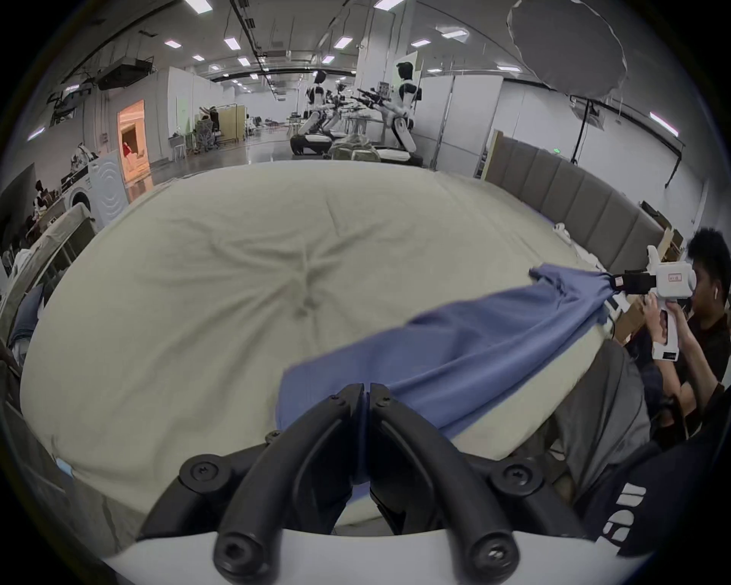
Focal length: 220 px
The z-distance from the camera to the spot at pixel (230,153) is 381.6 cm.
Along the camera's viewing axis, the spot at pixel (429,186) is 73.0 cm out.
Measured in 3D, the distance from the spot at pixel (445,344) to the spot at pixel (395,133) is 293.6 cm.
